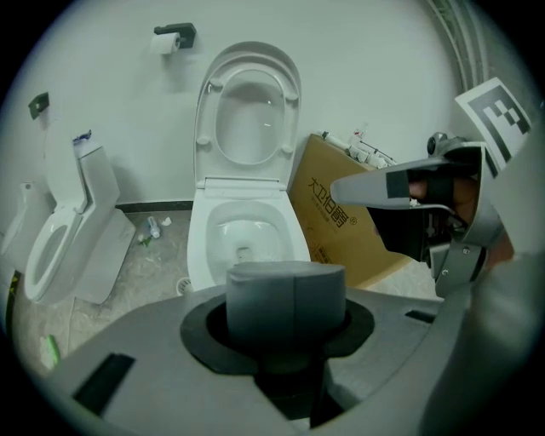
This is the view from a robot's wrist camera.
[INFO] more distant: the spot at pixel (305, 285) or the spot at pixel (306, 115): The spot at pixel (306, 115)
[INFO] which farther the bowl at (242, 238) vs the spot at pixel (194, 210): The bowl at (242, 238)
[INFO] depth at the spot at pixel (301, 257): 35.7 cm
